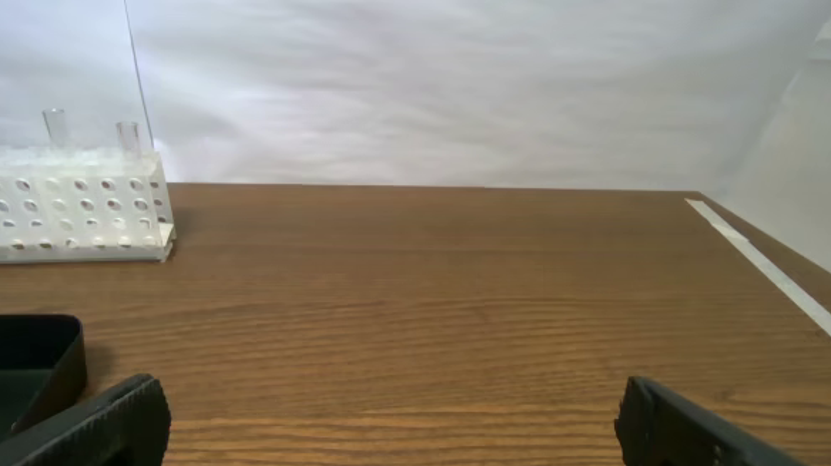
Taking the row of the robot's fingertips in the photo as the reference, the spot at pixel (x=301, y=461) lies below it.
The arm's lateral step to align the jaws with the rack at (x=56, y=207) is 31cm to the left.
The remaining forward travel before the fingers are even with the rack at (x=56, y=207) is 28cm.
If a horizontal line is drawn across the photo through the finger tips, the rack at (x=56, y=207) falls above it.
